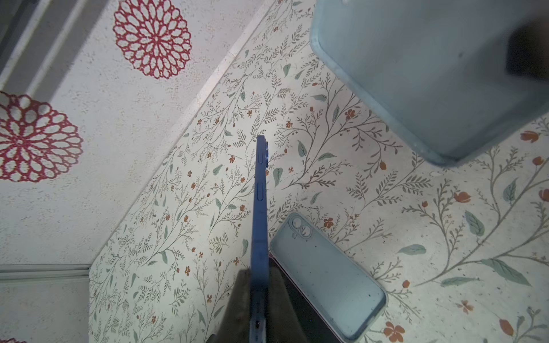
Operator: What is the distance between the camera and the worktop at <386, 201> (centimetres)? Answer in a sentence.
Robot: Relative to the camera, the worktop at <386, 201> sits at a depth of 24.3 cm.
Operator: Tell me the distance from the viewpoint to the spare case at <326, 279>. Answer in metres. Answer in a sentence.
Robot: The spare case at <326, 279> is at a depth of 0.252 m.
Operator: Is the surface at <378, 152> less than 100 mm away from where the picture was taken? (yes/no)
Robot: No.
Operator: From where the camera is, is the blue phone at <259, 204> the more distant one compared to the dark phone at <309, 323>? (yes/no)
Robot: No.
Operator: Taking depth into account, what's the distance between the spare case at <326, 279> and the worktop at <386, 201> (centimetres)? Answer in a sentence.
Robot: As the crow flies, the spare case at <326, 279> to the worktop at <386, 201> is 12.1 cm.
